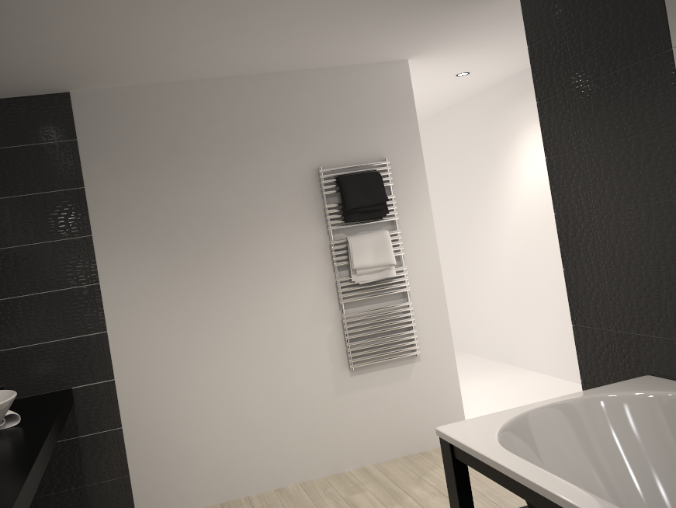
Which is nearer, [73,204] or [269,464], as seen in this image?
[73,204]

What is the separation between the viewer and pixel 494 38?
4.31m

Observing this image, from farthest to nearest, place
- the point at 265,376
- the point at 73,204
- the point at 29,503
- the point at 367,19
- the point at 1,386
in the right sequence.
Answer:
the point at 265,376 → the point at 73,204 → the point at 367,19 → the point at 1,386 → the point at 29,503

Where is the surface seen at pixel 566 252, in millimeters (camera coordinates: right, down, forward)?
(1117, -11, 3412)

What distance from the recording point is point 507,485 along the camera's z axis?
2.25 metres

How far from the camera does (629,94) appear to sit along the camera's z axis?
2821 millimetres

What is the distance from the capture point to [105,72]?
3.64 m

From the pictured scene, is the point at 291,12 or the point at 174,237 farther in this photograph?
the point at 174,237

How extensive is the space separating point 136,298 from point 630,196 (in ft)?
8.79

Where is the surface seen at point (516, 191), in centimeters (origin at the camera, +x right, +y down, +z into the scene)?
(153, -54, 593)

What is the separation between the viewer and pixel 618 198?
2989 mm

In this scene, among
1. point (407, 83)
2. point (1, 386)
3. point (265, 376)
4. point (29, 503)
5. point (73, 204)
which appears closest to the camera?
point (29, 503)

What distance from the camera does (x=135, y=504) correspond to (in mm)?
3980

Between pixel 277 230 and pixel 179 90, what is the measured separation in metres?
1.03

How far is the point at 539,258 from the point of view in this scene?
5774 millimetres

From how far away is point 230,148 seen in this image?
416 cm

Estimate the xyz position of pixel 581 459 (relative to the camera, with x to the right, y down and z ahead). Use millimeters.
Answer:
(938, 790, 2715)

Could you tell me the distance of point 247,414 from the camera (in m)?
4.17

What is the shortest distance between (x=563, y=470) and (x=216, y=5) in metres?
2.35

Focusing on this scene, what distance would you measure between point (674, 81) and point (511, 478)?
5.17ft

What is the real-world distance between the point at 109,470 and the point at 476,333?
4.18 meters

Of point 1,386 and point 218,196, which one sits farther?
point 218,196

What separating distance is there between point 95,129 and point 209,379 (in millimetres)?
1613
